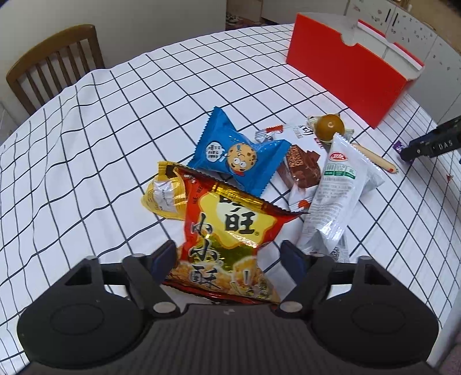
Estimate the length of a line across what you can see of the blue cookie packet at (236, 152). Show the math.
True size ~ 7.8 cm
Opposite edges: (201, 135), (274, 171)
Size in the image = sqrt((274 - 201)**2 + (171 - 135)**2) = 81 px
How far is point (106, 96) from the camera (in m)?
0.279
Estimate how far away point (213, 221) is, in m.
0.142
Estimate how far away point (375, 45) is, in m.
0.350
